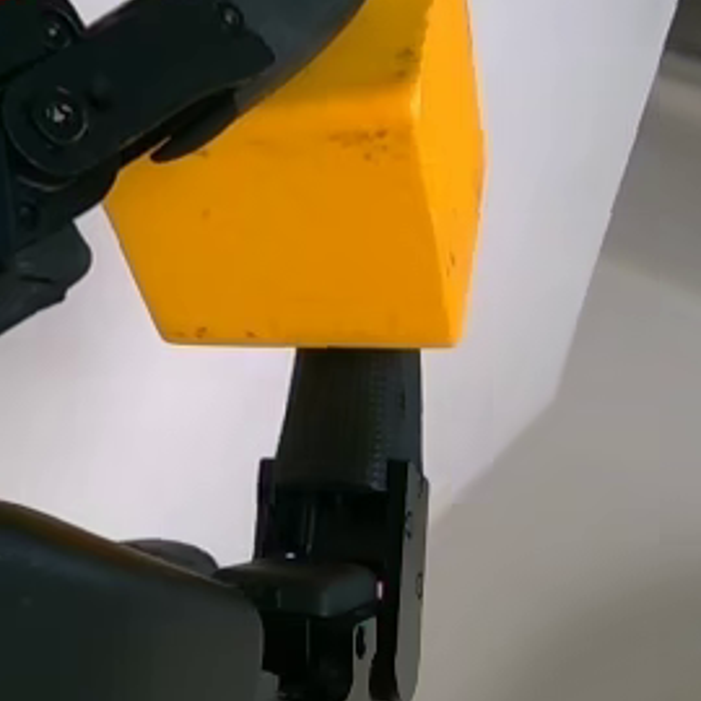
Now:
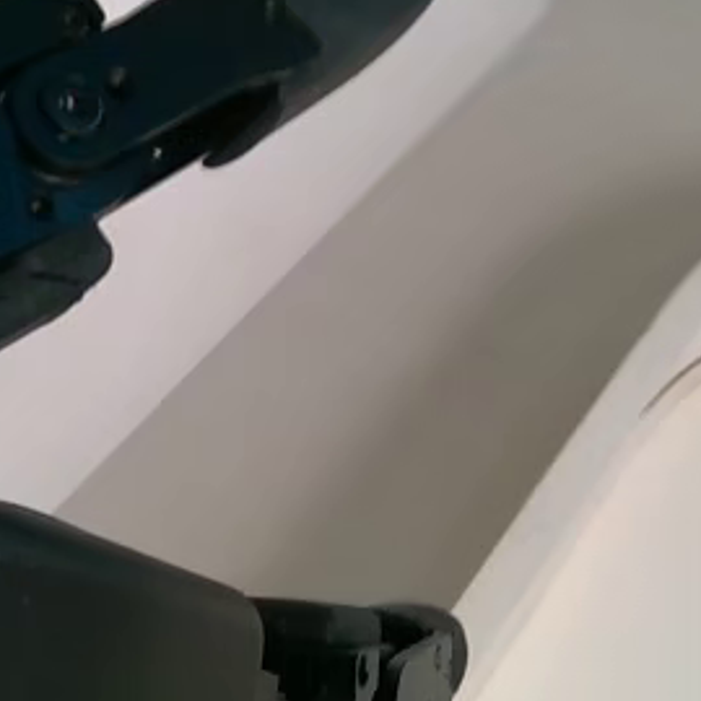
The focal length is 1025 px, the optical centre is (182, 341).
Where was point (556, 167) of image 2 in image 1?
[577, 557]
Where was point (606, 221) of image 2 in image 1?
[637, 623]
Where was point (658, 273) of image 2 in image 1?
out of view
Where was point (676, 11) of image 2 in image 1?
[690, 391]
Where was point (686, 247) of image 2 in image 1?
out of view
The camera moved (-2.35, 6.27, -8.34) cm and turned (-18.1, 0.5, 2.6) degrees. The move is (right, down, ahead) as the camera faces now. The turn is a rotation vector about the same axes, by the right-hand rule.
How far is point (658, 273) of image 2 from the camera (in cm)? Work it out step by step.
Same point in image 1: out of view, so can't triangulate
Depth by eye ≈ 103.6 cm
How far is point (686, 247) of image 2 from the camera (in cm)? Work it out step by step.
Same point in image 1: out of view, so can't triangulate
Depth by eye ≈ 106.0 cm
